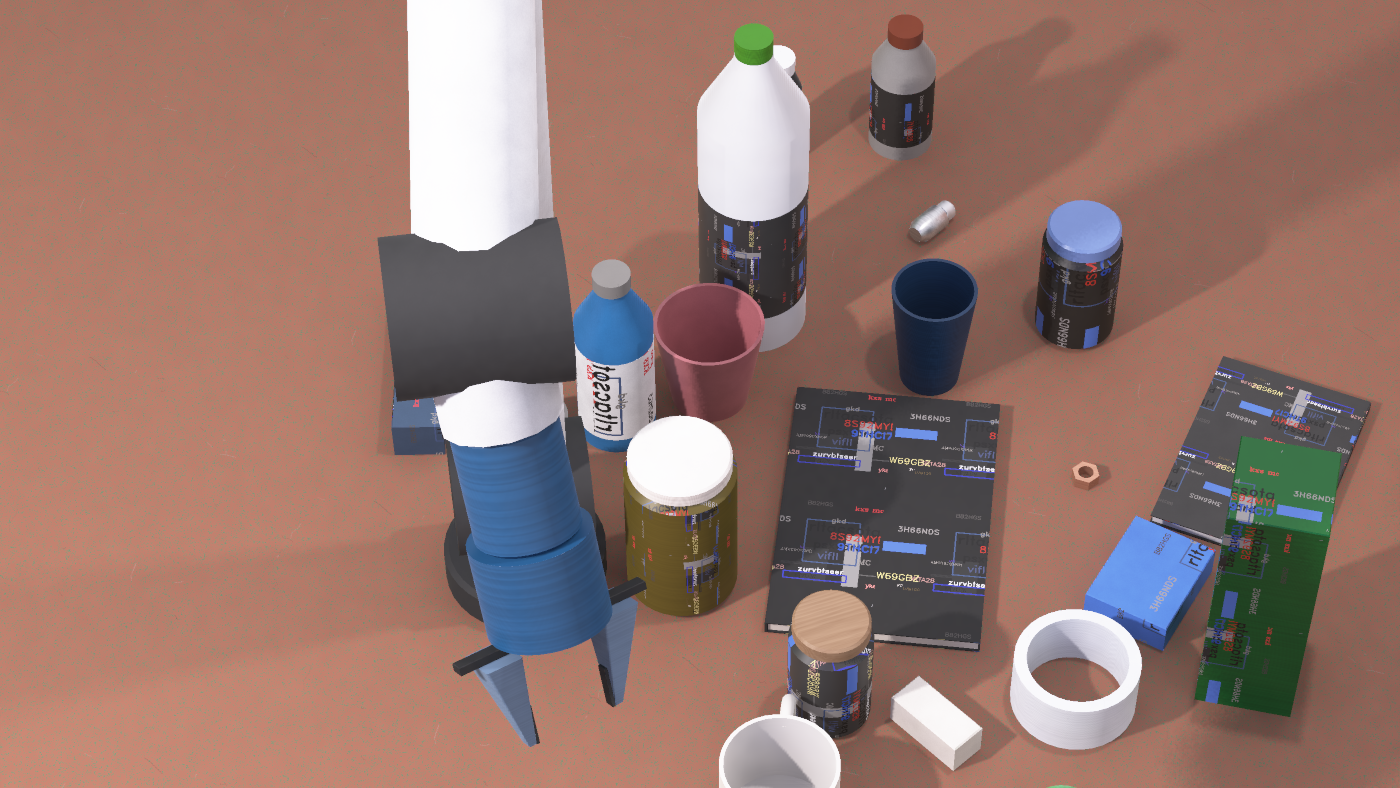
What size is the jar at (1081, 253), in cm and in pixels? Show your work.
Actual size ≈ 12.7 cm
Edge pixels: (1072, 348), (1087, 200)
Apparent size = √((1087 − 1072)² + (348 − 200)²) = 149 px
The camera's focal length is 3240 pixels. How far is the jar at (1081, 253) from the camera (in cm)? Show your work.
Depth = focal length × actual size ÷ apparent size = 3240 × 12.7 ÷ 149 = 276.2 cm
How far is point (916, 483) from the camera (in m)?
2.56
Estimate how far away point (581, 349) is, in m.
2.53
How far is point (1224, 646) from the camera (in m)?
2.38
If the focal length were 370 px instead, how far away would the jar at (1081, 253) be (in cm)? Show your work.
Depth = focal length × actual size ÷ apparent size = 370 × 12.7 ÷ 149 = 31.5 cm
